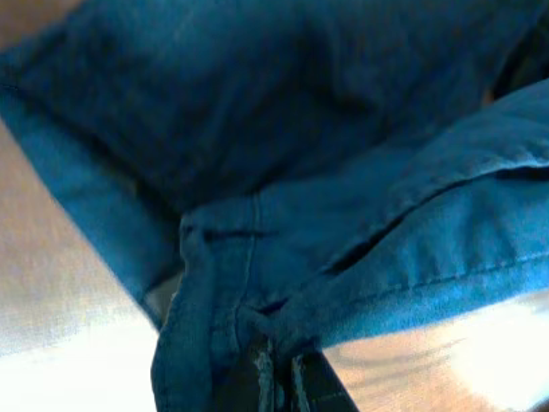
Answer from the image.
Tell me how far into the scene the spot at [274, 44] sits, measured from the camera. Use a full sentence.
The spot at [274, 44] sits 0.352 m from the camera.
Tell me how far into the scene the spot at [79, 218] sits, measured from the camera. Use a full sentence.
The spot at [79, 218] sits 0.278 m from the camera.
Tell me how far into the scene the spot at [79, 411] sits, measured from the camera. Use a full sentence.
The spot at [79, 411] sits 0.270 m from the camera.
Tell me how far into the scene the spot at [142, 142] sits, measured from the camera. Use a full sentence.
The spot at [142, 142] sits 0.299 m from the camera.
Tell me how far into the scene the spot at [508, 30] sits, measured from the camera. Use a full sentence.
The spot at [508, 30] sits 0.471 m from the camera.
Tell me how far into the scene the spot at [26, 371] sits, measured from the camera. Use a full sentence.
The spot at [26, 371] sits 0.259 m from the camera.
